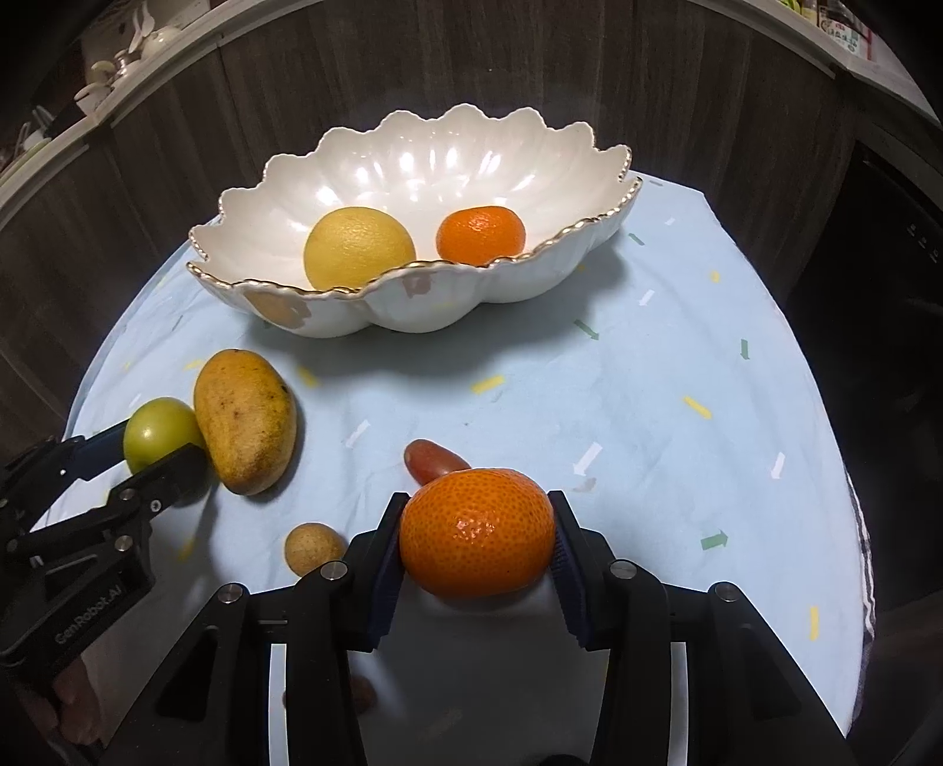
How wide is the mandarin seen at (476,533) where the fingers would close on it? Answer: 4.0 cm
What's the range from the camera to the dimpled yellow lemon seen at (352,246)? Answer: 14.8 cm
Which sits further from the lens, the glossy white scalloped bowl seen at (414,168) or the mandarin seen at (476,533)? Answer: The glossy white scalloped bowl
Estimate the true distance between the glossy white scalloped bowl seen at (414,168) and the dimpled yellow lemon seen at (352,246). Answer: 17.8 cm
